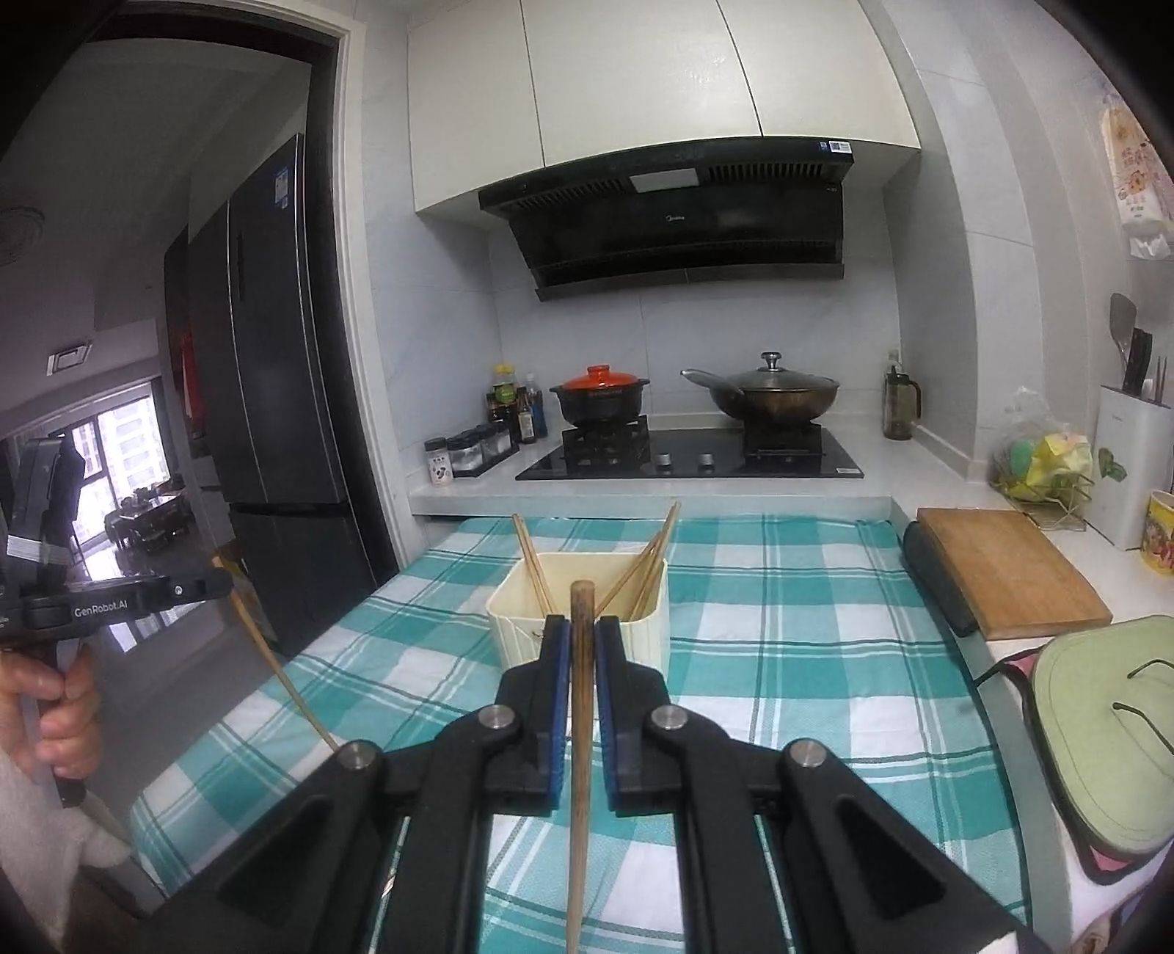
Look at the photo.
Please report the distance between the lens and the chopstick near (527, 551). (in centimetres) 50.0 cm.
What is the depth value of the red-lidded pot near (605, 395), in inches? 40.6 in.
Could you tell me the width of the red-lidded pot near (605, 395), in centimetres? 20.4 cm.
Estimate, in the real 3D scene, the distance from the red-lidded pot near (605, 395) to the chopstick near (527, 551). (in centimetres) 62.7 cm.
